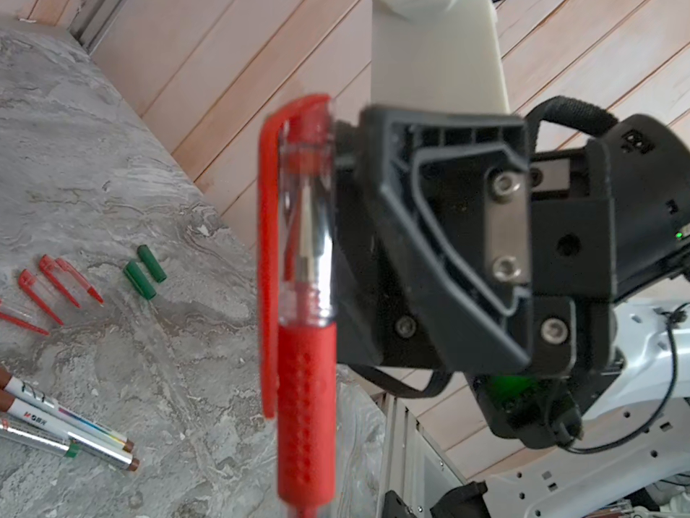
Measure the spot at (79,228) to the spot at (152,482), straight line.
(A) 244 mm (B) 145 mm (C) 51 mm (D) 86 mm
(A)
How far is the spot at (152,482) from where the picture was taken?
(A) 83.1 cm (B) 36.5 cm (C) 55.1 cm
(B)
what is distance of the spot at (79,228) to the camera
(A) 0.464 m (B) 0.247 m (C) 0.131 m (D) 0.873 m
(A)
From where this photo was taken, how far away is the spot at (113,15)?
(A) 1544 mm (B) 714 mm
(B)
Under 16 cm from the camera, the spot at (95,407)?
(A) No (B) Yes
(A)
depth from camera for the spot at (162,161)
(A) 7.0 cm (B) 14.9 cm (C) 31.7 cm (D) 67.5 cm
(D)
